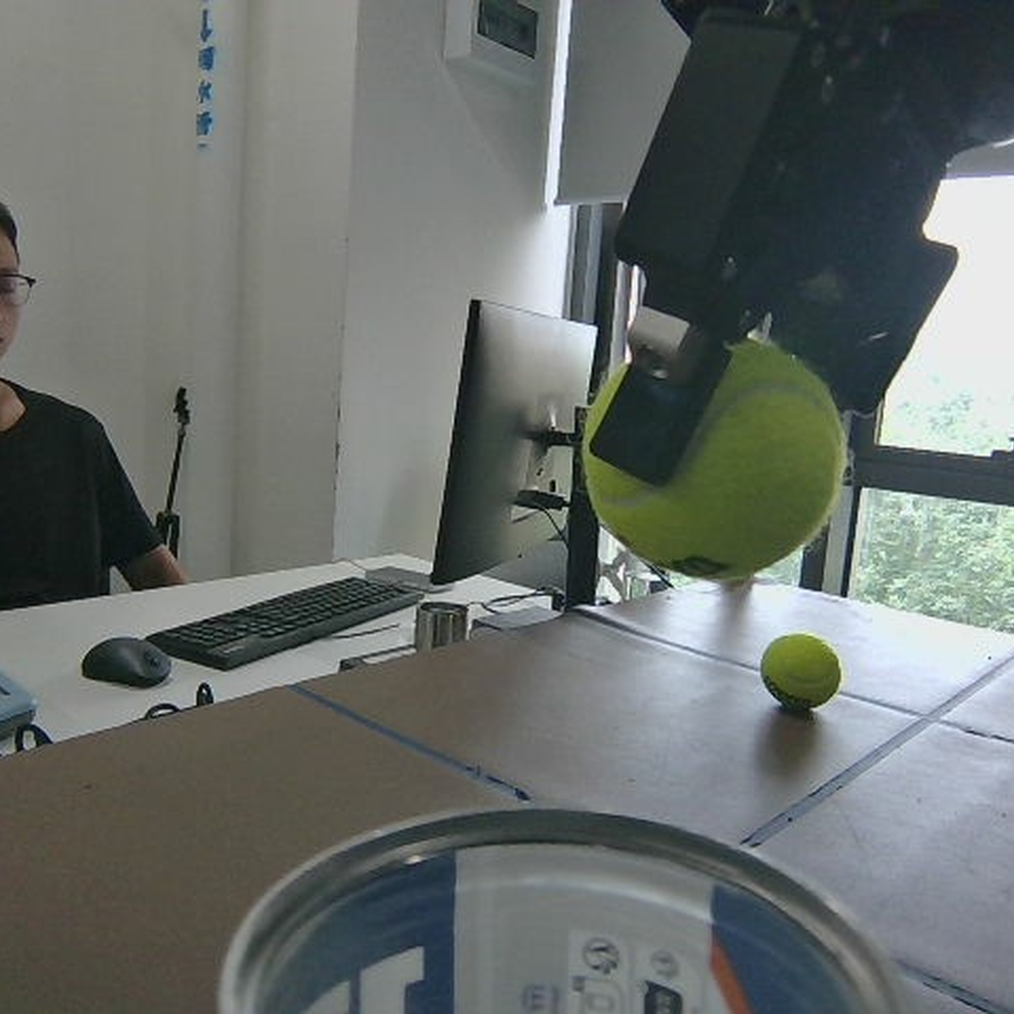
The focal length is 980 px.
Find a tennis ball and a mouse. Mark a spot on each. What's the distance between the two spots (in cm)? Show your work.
Tennis ball: at (801, 670), depth ≈ 84.7 cm
Mouse: at (121, 660), depth ≈ 111.3 cm
Gap across the image ≈ 68.0 cm
Depth gap = 111.3 - 84.7 = 26.6 cm
Straight-line distance = √(gap across the image² + depth gap²) = √(68.0² + 26.6²) = 73.0 cm
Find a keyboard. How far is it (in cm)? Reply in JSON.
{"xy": [252, 632], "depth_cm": 126.9}
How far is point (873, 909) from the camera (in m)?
0.545
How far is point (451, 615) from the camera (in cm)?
104.1
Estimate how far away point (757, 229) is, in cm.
27.0
